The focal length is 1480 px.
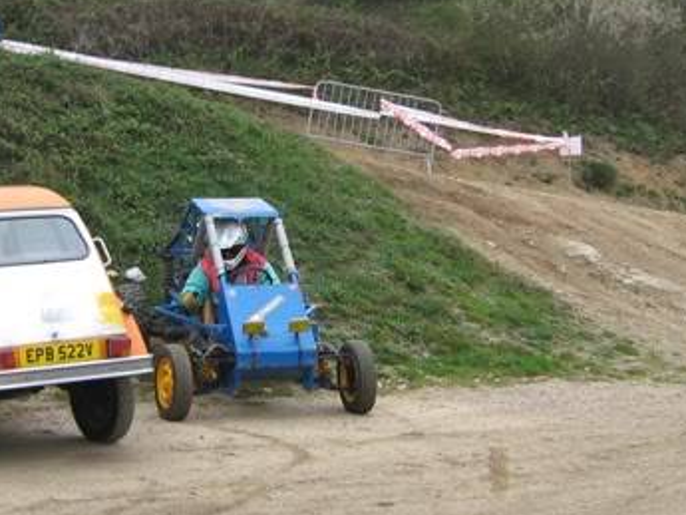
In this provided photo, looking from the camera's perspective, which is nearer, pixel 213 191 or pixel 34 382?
pixel 34 382

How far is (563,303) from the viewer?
19477 millimetres

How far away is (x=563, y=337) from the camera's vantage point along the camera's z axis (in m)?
18.0

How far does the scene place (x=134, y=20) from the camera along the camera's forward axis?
97.2ft

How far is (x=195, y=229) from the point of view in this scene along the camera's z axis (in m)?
14.3

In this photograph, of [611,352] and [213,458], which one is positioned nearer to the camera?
[213,458]

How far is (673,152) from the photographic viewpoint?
32.1 meters

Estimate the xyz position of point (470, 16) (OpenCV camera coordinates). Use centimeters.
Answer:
(293, -556, 3466)

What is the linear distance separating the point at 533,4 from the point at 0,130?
20.3 meters

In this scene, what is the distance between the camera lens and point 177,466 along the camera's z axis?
33.9 feet

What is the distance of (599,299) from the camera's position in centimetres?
2045

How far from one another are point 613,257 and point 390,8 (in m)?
18.3

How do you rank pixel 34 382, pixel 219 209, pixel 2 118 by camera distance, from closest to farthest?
pixel 34 382, pixel 219 209, pixel 2 118

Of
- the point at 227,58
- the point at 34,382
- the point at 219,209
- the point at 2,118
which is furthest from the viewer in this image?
the point at 227,58

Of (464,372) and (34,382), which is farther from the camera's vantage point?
(464,372)

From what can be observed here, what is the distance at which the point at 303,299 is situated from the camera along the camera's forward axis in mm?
13407

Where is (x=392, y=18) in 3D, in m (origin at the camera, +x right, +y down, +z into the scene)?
(1.21, -5.84, 36.54)

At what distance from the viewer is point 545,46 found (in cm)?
3301

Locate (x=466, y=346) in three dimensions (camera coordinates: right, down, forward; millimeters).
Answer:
(1364, 994, 16642)

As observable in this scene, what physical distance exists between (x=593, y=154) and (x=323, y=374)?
726 inches

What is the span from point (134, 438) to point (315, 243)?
22.8ft

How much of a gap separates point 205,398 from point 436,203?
9.21 metres

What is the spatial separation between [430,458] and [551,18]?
25.0 metres
